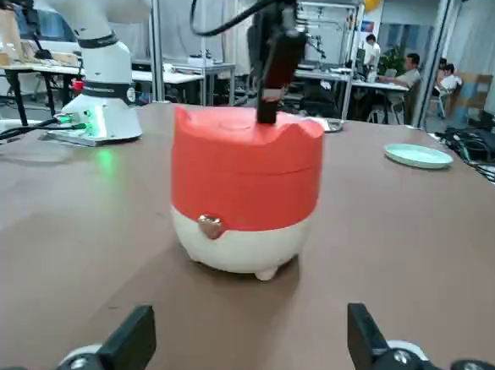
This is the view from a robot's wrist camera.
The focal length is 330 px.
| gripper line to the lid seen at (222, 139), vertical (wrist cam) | up: 0.09 m |
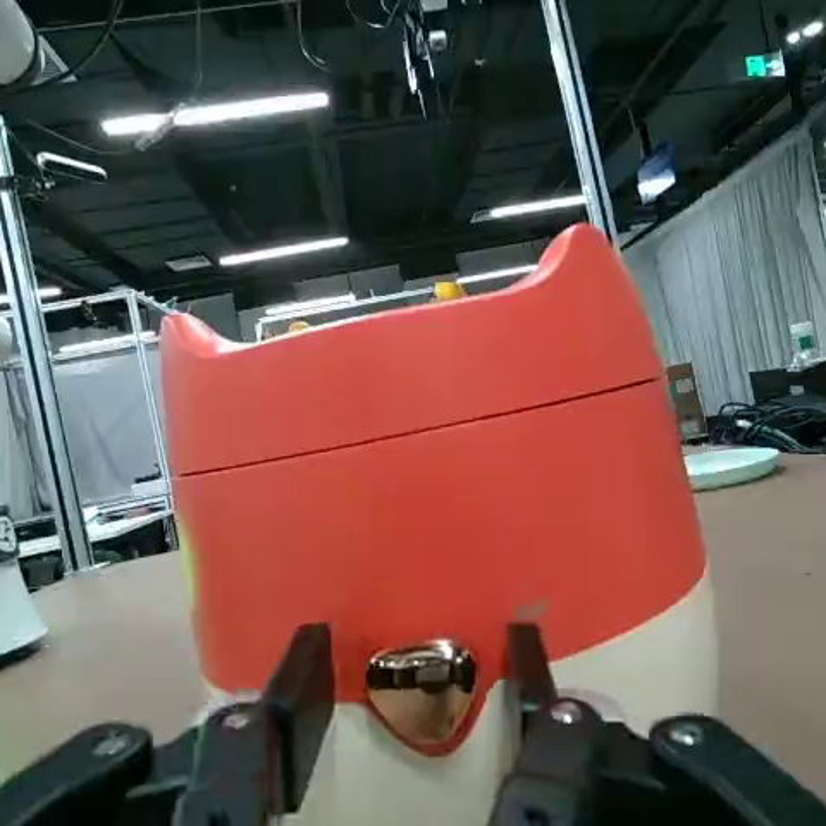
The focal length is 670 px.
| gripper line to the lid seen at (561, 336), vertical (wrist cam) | up: 0.07 m |
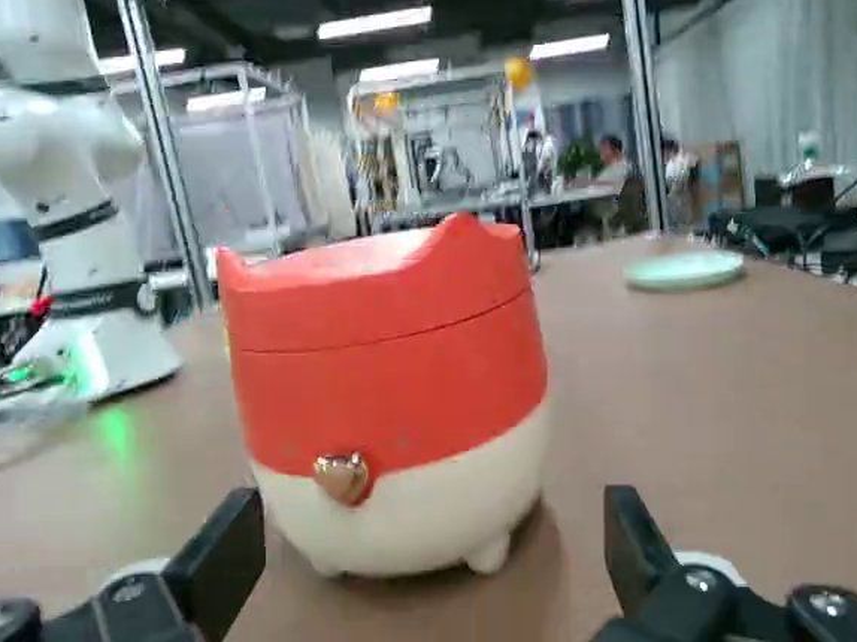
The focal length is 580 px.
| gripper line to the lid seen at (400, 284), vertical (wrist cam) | up: 0.04 m |
